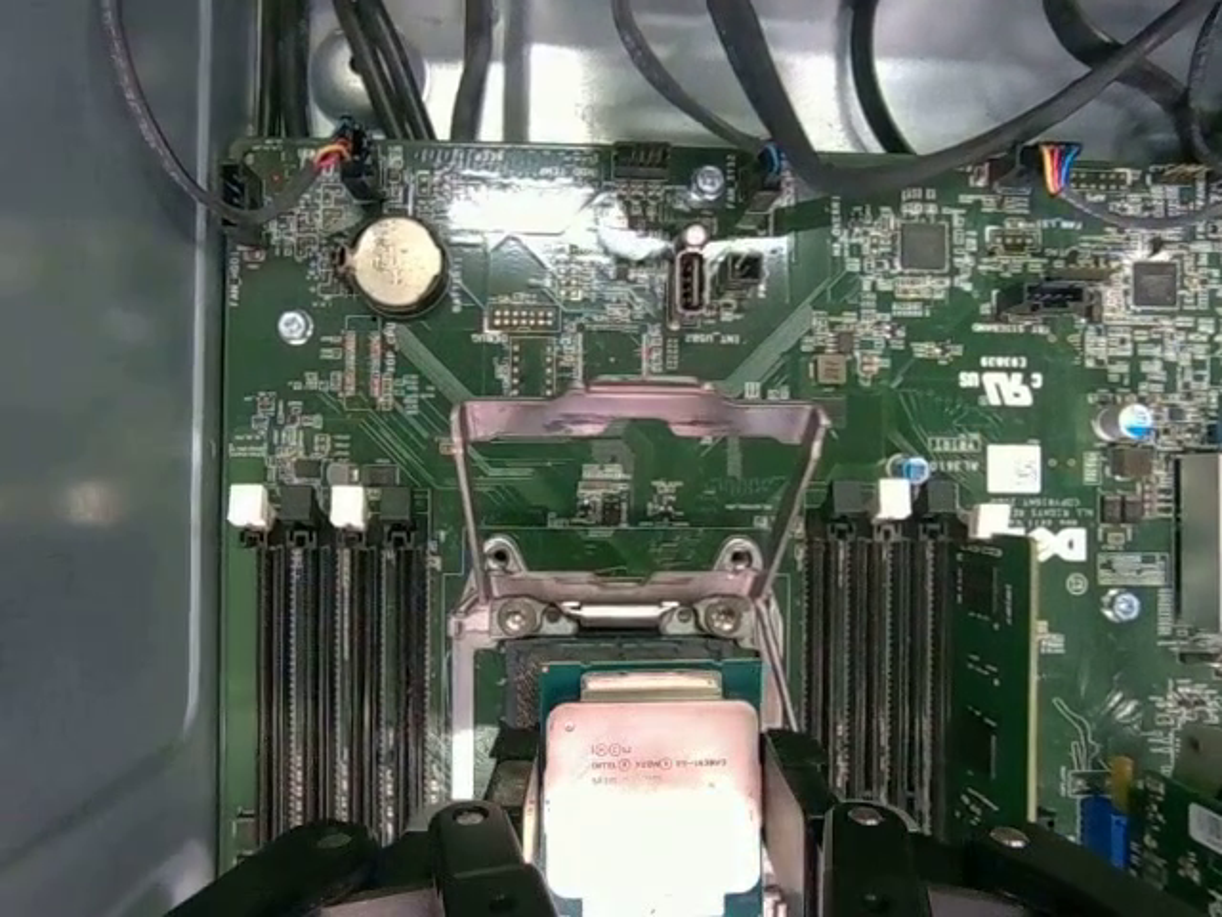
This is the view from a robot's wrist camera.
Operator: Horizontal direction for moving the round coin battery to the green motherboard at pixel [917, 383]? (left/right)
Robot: Right
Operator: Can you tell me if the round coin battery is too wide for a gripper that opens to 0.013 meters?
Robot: Yep
